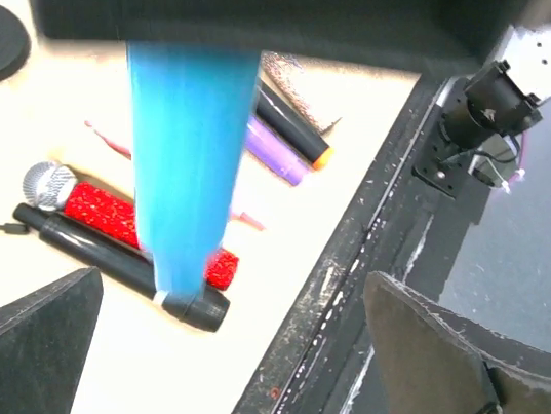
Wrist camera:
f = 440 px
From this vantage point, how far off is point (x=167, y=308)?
427 millimeters
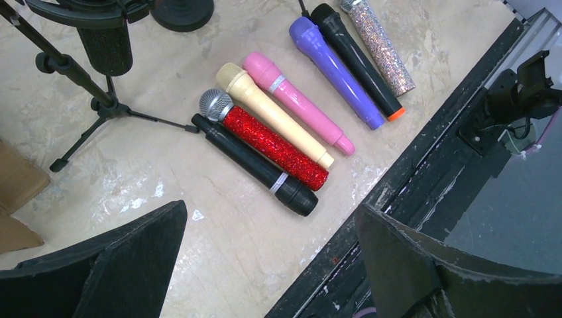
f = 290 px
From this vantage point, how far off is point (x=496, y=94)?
530 millimeters
